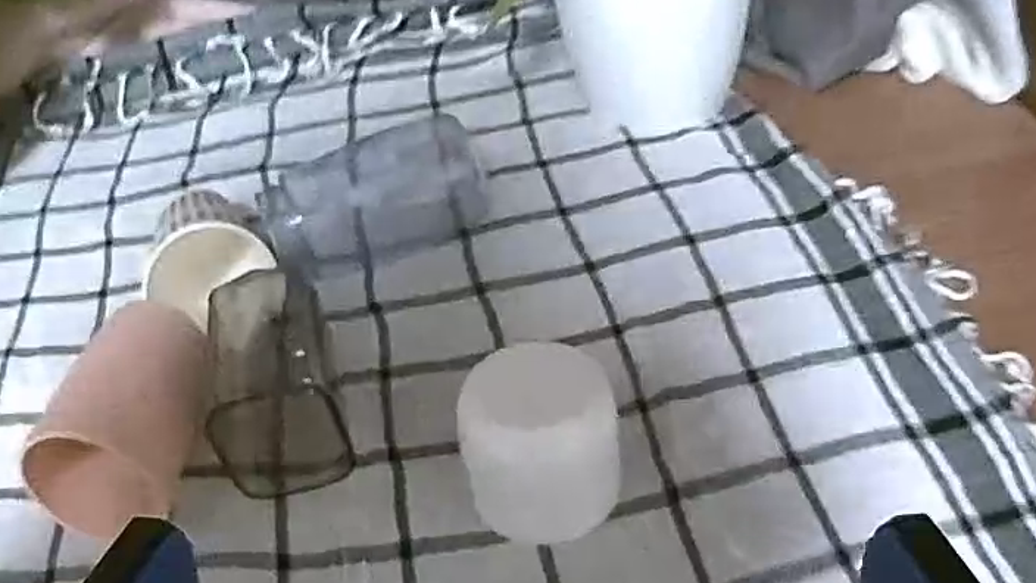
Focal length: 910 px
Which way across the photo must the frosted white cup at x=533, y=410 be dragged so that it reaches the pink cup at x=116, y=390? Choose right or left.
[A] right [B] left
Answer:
B
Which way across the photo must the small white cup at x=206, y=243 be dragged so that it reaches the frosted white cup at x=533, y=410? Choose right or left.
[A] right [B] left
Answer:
A
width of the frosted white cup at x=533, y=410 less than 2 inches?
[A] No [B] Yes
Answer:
A
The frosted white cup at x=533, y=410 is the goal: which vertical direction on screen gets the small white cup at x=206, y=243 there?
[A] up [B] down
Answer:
B
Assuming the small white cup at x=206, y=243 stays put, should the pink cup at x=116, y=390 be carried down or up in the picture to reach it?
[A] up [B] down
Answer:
A
